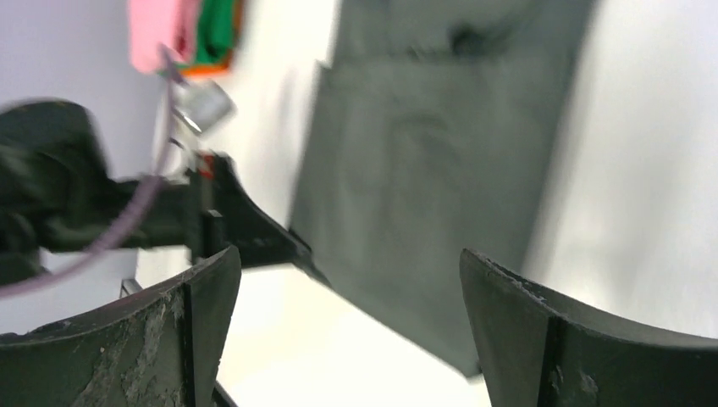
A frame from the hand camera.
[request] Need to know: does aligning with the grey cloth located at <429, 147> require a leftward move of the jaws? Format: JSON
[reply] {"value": false}
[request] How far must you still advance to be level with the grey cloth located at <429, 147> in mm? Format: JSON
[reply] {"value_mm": 126}
